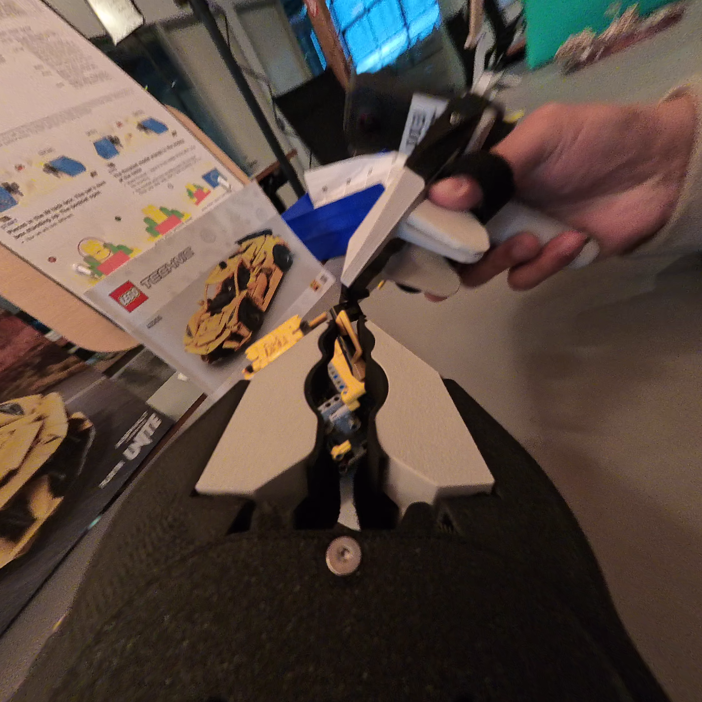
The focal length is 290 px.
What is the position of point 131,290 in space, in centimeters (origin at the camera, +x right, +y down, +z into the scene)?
(-23.7, -6.6, 31.9)

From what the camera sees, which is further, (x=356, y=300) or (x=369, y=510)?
(x=369, y=510)

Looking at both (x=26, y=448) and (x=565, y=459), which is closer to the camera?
(x=565, y=459)

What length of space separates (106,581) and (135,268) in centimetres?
35.8

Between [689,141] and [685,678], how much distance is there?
9.07 inches

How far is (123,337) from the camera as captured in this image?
1.138ft

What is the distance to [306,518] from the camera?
213mm

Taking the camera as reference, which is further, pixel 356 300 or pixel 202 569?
pixel 356 300

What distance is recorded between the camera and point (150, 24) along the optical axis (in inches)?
126.04

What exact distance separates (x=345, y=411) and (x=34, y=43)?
60.9 centimetres

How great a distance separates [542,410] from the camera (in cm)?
19.7

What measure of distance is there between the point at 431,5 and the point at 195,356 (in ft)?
24.547

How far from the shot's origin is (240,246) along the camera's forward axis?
1.351 ft

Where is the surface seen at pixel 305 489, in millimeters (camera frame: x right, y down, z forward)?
(-11, 33, 71)

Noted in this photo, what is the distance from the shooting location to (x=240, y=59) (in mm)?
3985

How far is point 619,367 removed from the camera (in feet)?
0.635

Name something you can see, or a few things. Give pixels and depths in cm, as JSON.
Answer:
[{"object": "yellow panel", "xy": [273, 342], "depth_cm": 29.7}, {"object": "building-instruction booklet", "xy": [212, 304], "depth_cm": 37.7}, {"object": "printed sheet", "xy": [76, 152], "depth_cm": 36.2}]

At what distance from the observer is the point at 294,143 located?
436.8 cm
